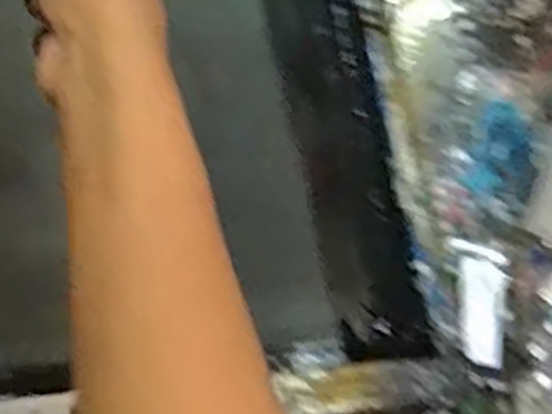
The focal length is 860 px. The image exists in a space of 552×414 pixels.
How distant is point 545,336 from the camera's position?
693 mm

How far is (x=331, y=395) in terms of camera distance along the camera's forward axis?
59.4 cm

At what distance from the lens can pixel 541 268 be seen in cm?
71.8

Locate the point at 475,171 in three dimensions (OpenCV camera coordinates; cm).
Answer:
(16.6, -3.1, 74.3)

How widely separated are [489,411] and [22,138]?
0.415m

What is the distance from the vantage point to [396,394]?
0.630 metres

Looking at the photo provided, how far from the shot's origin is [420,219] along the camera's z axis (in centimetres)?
68.2

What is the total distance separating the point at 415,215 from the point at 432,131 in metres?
0.112

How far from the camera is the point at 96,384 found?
0.335 metres

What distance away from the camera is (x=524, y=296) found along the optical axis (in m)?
0.713

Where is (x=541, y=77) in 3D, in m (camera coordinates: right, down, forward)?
(0.220, -0.110, 0.742)

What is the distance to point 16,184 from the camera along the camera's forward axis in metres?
0.523

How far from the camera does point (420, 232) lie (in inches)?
26.90

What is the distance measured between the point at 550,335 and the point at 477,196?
12.2cm

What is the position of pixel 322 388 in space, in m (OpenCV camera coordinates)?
(0.029, 0.120, 0.587)
